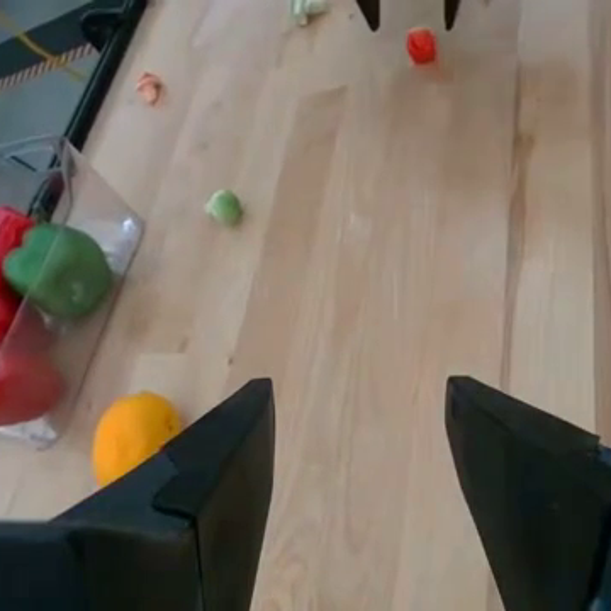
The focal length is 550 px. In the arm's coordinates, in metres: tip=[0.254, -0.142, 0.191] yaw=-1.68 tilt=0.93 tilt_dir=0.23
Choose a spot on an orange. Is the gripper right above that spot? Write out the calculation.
Orange: pixel (140, 421)
Going straight down, the gripper lands at: (494, 531)
Error right in the image ≈ -0.206 m
Error up in the image ≈ 0.075 m
Image right, in the arm's axes = (cos(yaw), sin(yaw)) = (cos(-1.68), sin(-1.68)) = (-0.109, -0.994)
Image up, in the arm's axes = (-sin(yaw), cos(yaw)) = (0.994, -0.109)
Move = error right × image right + error up × image up = -0.206 × (-0.109, -0.994) + 0.075 × (0.994, -0.109) = (0.097, 0.197) m
New position = tip + move = (0.254, -0.142) + (0.097, 0.197) = (0.351, 0.055) m
Distance to move = √(0.097² + 0.197²) = 0.220 m
Lined up (within 0.02 m)? 0.220 ≥ 0.02, so no
